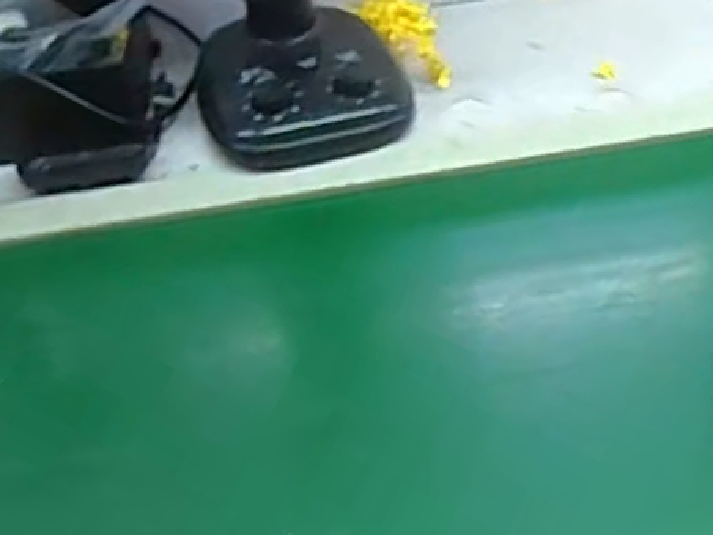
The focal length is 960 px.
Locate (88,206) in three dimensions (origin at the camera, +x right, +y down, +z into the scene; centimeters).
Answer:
(-21.8, -5.0, 78.7)

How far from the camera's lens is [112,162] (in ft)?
2.656

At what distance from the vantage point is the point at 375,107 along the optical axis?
2.645ft

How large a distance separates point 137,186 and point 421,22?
0.324m

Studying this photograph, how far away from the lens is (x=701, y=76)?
2.796 ft

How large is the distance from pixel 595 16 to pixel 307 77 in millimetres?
305

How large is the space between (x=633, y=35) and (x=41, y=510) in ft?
2.244

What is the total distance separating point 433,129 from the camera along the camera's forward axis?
2.720 ft

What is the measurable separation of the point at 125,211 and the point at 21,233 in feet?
0.270

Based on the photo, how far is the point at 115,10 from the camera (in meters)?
0.856

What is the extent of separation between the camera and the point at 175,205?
79.0 centimetres

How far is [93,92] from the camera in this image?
81.4cm

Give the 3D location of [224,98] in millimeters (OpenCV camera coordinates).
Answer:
(-111, -143, 808)

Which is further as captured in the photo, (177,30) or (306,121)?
(177,30)

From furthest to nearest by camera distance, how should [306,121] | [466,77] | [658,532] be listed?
[658,532], [466,77], [306,121]

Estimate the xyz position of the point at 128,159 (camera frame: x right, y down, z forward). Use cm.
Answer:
(-19.3, -9.2, 81.5)

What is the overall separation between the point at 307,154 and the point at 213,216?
9.5cm

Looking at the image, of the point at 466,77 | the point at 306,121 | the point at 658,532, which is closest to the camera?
the point at 306,121

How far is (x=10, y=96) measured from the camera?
845 millimetres

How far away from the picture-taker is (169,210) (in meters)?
0.791

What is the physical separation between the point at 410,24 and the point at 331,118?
7.10 inches

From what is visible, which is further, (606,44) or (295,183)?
(606,44)
